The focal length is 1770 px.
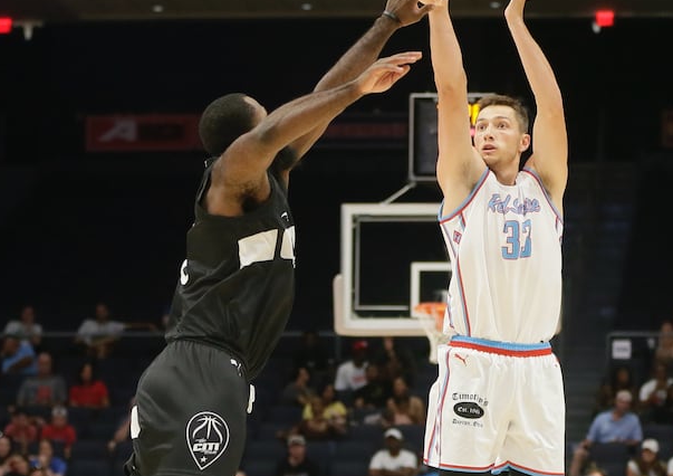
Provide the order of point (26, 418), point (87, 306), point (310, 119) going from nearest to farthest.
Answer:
point (310, 119)
point (26, 418)
point (87, 306)

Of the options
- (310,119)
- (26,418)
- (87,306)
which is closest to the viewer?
(310,119)

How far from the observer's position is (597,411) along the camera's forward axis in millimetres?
21316

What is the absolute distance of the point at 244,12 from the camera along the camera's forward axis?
31.7m

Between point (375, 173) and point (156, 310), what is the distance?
18.0 ft

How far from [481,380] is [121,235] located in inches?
1004

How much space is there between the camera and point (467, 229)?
259 inches

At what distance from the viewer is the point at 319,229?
3043 centimetres

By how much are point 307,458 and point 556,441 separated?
44.6 ft

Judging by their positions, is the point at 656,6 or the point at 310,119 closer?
the point at 310,119

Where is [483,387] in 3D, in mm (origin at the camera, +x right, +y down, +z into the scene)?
(538, 545, 6442)

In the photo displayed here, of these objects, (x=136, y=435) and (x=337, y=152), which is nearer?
(x=136, y=435)

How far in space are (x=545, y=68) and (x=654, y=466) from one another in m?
12.3

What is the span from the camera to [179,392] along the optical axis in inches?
228

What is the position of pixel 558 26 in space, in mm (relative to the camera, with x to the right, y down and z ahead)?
(4153, -3961, 33084)

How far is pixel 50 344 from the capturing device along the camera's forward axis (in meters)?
26.7

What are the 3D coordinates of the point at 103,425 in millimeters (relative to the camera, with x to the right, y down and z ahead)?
(-2873, 2318, 22140)

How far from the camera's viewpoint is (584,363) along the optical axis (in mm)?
24825

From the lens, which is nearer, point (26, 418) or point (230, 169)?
point (230, 169)

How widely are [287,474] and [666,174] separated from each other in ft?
45.3

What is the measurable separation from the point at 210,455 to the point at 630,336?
17.3 metres

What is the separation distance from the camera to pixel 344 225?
16511 mm

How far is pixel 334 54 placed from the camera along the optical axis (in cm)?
3473
